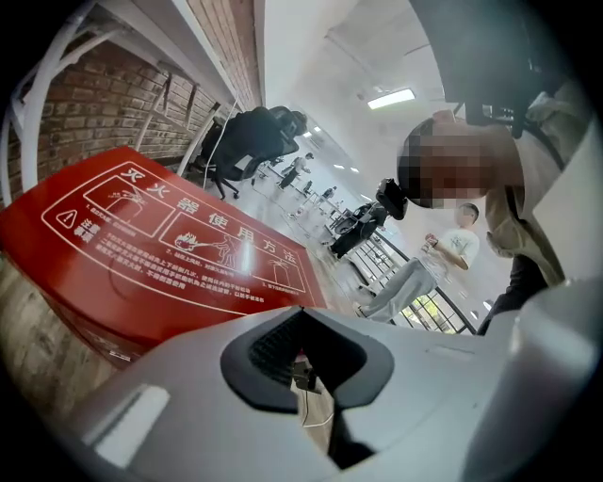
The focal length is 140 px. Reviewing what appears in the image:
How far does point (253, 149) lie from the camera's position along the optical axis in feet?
3.374

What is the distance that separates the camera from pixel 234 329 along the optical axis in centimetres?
7.2

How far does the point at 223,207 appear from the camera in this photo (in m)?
0.184

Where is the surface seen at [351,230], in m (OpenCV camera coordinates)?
(0.979, -0.163, 2.601)

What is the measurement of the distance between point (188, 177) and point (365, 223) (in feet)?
8.852

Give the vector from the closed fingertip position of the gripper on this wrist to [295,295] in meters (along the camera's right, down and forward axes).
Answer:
(-0.014, 0.016, 0.057)

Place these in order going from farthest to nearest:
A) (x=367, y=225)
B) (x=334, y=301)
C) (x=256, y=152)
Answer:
1. (x=367, y=225)
2. (x=334, y=301)
3. (x=256, y=152)

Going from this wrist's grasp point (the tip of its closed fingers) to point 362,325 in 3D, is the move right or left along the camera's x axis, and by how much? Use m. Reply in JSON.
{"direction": "right", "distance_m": 0.029}

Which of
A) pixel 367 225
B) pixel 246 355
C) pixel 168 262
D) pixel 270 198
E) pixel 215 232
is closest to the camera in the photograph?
pixel 246 355

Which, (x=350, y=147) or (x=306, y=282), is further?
(x=350, y=147)

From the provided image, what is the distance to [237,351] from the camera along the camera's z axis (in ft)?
0.172

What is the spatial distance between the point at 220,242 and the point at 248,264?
38 mm

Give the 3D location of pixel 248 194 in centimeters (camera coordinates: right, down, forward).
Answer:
(-79.7, -68.3, 206.1)

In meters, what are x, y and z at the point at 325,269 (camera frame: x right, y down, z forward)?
(0.352, 0.433, 1.938)

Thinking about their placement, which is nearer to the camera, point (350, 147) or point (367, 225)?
point (367, 225)

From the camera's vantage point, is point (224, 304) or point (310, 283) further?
point (310, 283)

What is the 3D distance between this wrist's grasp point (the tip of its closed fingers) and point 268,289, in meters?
0.053

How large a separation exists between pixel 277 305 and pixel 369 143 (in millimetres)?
4557

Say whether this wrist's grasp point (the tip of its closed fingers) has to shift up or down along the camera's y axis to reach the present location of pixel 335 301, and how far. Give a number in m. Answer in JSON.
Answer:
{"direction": "down", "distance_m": 0.632}

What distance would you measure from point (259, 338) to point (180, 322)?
54 millimetres

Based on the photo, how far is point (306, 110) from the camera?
289.0cm

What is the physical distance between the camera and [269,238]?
0.218 m

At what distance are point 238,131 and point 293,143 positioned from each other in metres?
0.449

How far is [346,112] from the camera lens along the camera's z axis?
2.747 metres

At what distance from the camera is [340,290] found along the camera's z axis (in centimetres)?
176.0

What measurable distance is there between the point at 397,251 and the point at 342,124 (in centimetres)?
344.7

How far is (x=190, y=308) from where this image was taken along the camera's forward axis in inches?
3.05
